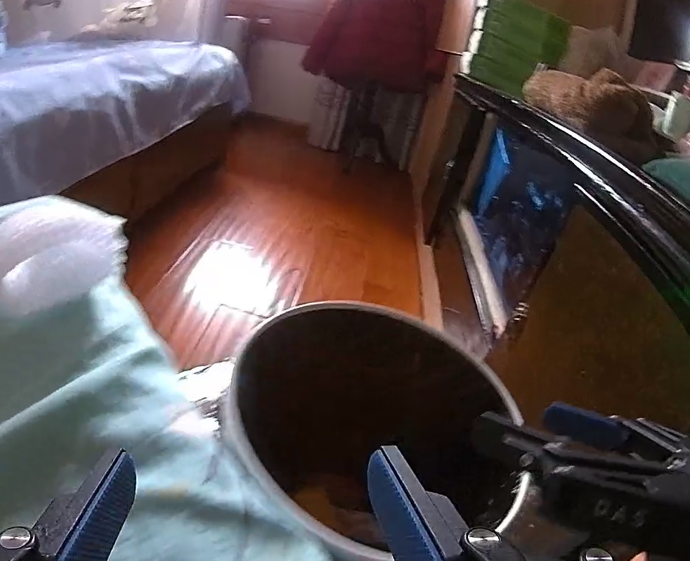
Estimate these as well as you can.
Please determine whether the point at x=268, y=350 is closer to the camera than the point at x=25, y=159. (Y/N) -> Y
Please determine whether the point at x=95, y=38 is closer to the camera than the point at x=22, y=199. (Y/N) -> N
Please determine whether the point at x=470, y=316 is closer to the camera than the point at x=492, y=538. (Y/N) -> N
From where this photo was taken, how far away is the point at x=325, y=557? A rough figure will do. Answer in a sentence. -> The point at x=325, y=557 sits 16 cm from the camera.
